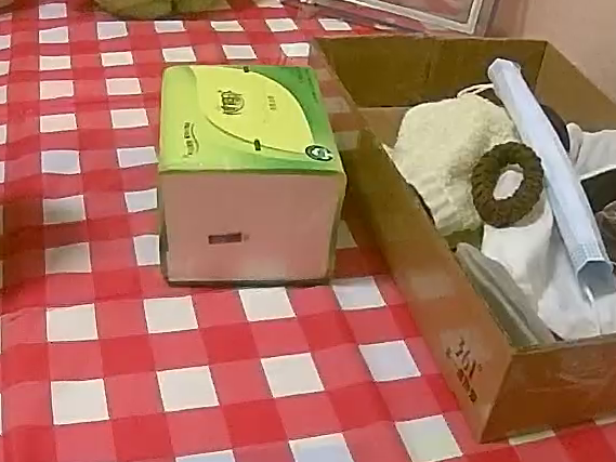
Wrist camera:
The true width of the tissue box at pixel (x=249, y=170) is 9.8 cm.
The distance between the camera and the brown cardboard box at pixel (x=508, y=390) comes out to 37.7 cm.
